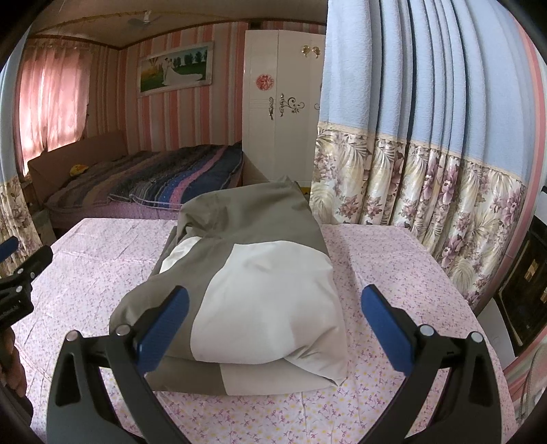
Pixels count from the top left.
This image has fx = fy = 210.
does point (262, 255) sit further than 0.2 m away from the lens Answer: yes
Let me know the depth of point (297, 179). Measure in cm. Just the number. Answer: 265.1
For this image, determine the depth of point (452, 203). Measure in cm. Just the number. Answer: 46.0
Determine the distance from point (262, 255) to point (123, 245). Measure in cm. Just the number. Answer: 36.6
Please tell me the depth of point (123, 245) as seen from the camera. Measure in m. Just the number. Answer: 0.402
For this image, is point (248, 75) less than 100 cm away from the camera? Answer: no
